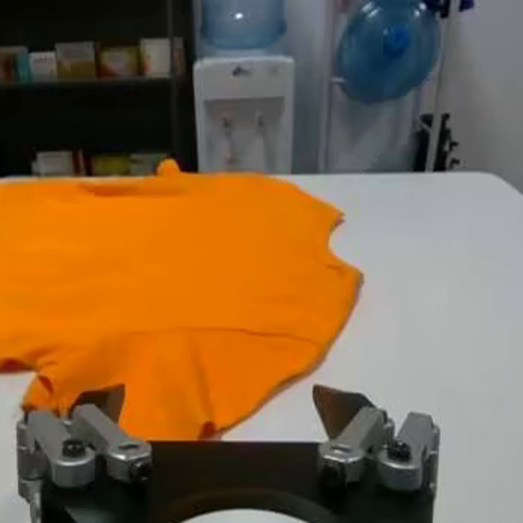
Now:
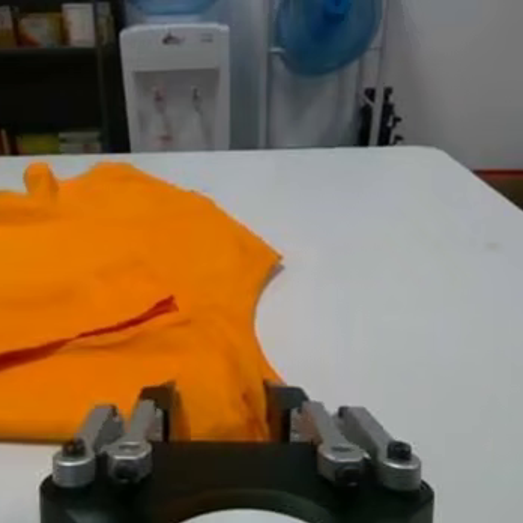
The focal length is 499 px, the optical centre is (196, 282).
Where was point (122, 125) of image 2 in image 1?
[192, 148]
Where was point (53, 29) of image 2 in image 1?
[131, 61]
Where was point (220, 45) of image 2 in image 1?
[285, 76]
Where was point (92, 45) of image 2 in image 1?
[167, 76]
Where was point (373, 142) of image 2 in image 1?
[430, 165]
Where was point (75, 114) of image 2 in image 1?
[146, 138]
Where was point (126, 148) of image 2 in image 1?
[195, 169]
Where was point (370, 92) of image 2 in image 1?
[427, 118]
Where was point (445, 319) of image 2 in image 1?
[491, 306]
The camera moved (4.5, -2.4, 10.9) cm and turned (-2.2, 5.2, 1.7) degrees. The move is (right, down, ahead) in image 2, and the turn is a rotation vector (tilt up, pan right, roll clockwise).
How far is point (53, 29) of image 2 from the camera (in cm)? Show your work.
Match in image 1: (131, 61)
Lens distortion: small
With the camera's turn undone = (131, 61) rotated by (2.2, -5.2, -1.7) degrees = (76, 36)
Disparity in x = 76 − 53 = 23 px
Pixels from centre = 76 − 196 = -120 px
Depth = (focal length × move right − pixels from centre × move ahead) / disparity = (499 × 4.5 − (-120) × 10.9) / 23 = (2245.5 − (-1308)) / 23 = 3553.5 / 23 = 154.5 cm
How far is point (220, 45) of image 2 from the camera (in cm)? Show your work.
Match in image 1: (285, 76)
Lens distortion: small
With the camera's turn undone = (285, 76) rotated by (2.2, -5.2, -1.7) degrees = (234, 54)
Disparity in x = 234 − 220 = 14 px
Pixels from centre = 234 − 196 = 38 px
Depth = (focal length × move right − pixels from centre × move ahead) / disparity = (499 × 4.5 − 38 × 10.9) / 14 = (2245.5 − 414.2) / 14 = 1831.3 / 14 = 130.8 cm
